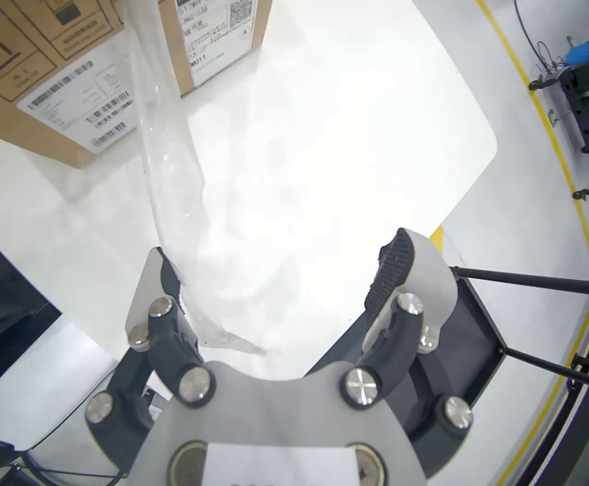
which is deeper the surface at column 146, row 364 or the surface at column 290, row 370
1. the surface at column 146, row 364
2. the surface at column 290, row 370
2. the surface at column 290, row 370
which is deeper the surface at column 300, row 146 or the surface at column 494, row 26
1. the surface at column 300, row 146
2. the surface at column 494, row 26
2. the surface at column 494, row 26
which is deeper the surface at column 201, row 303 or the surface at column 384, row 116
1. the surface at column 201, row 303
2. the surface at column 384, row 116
2. the surface at column 384, row 116
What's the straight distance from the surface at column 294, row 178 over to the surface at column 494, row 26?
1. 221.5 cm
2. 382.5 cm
1. 221.5 cm
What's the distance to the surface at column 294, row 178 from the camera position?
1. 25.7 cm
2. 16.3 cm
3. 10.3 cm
1. 25.7 cm
